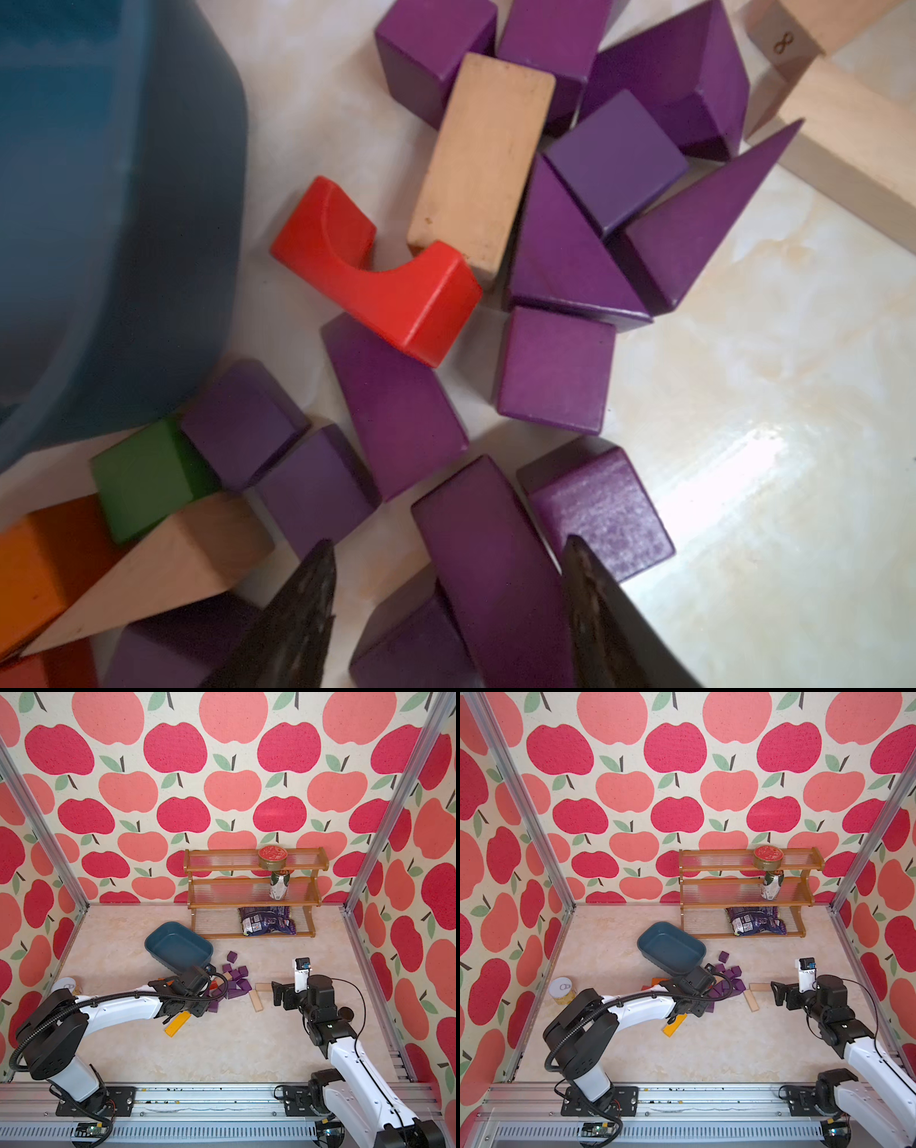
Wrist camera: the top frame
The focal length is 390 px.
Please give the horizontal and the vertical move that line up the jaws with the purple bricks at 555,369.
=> 3.1 cm right and 3.2 cm up
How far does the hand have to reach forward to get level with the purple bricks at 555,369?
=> 2.9 cm
